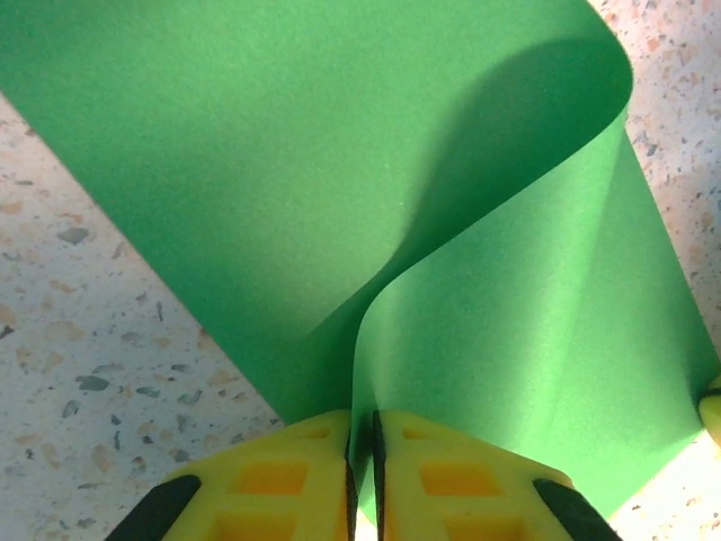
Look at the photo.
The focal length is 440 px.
[request] With a tolerance of 2 cm, is the gripper pointed at the green sheet @ (411, 174)? Reply YES or NO.
[reply] NO
[request] From the fingertips, how far forward (along the gripper axis) is the green sheet @ (411, 174)?
[reply] 1.9 cm
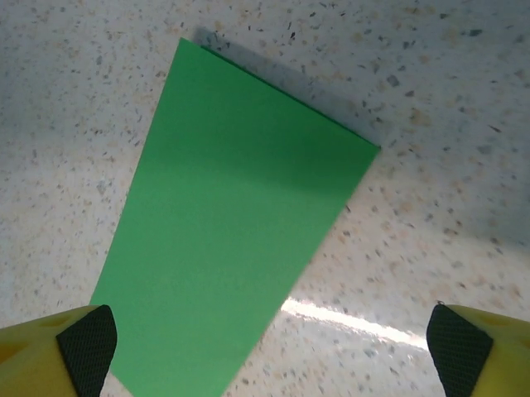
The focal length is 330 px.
[request] From the fingertips, how far forward (along the gripper axis) is the green sheet @ (245, 177)?
[reply] 7.2 cm
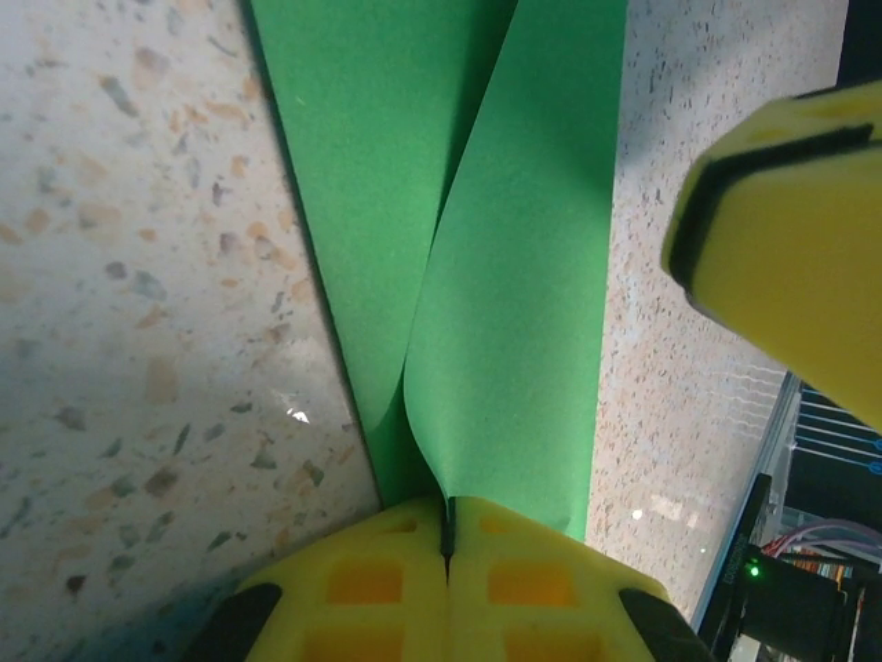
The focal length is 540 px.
[request] From the fingertips, how far forward (along the gripper axis) is the paper @ (381, 79)?
[reply] 1.0 cm
